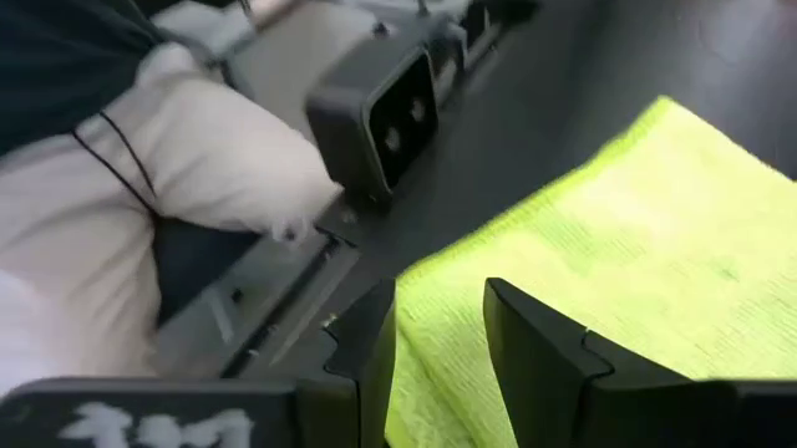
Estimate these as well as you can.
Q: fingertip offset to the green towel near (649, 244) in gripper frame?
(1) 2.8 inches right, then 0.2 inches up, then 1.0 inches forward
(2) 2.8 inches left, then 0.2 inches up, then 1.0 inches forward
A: (1)
